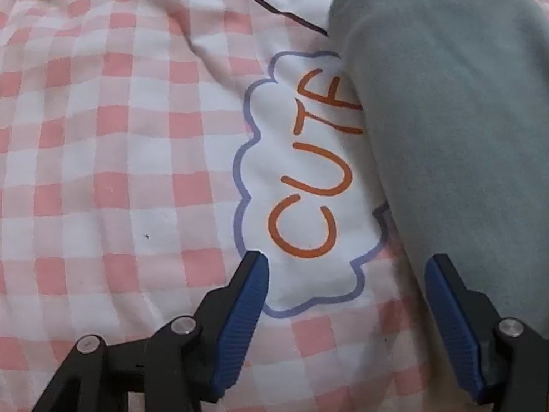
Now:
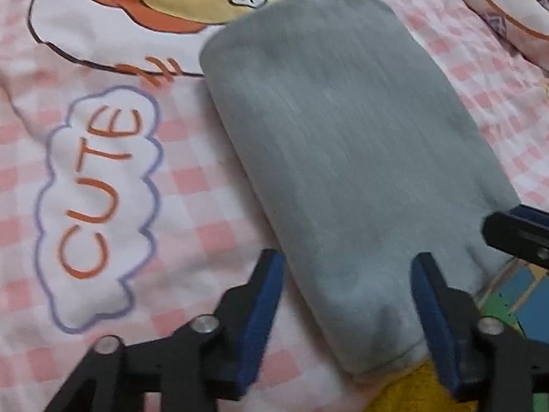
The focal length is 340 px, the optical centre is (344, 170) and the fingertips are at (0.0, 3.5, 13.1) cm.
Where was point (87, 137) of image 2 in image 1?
[300, 98]
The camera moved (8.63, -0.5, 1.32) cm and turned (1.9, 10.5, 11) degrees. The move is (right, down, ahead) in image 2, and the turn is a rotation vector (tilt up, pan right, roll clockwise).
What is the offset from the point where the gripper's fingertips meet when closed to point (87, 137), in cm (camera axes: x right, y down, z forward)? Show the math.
In image 1: (300, 98)
Lens distortion: too large to triangulate
Depth: about 15.0 cm
Right of the camera: about -14.4 cm
Down from the camera: about -1.8 cm
Offset = (right, down, depth) - fingertips = (-14.4, -1.8, 15.0) - (0.0, 3.5, 13.1) = (-14.4, -5.3, 1.9) cm
Would closing now pinch that exact spot? no
